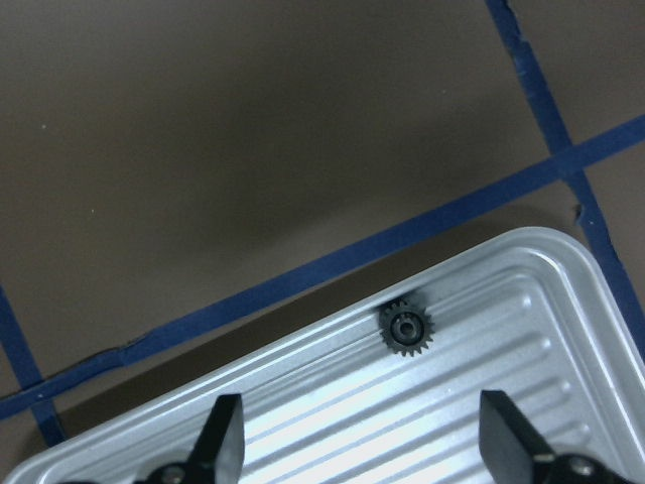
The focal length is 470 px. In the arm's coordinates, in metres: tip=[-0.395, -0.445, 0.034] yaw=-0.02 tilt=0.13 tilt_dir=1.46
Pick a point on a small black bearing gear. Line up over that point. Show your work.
Small black bearing gear: pixel (406, 328)
Going straight down, the gripper lands at: (352, 384)
Gap right in the picture ≈ 0.022 m
Gap up in the picture ≈ 0.024 m
Picture right, in the arm's axes = (cos(yaw), sin(yaw)) = (cos(-0.02), sin(-0.02)) = (1.000, -0.020)
Picture up, in the arm's axes = (-sin(yaw), cos(yaw)) = (0.020, 1.000)
Move = gap right × picture right + gap up × picture up = 0.022 × (1.000, -0.020) + 0.024 × (0.020, 1.000) = (0.022, 0.024) m
New position = tip + move = (-0.395, -0.445) + (0.022, 0.024) = (-0.373, -0.421) m
Distance to move = √(0.022² + 0.024²) = 0.033 m
Already lined up (within 0.02 m)? 0.033 ≥ 0.02, so no
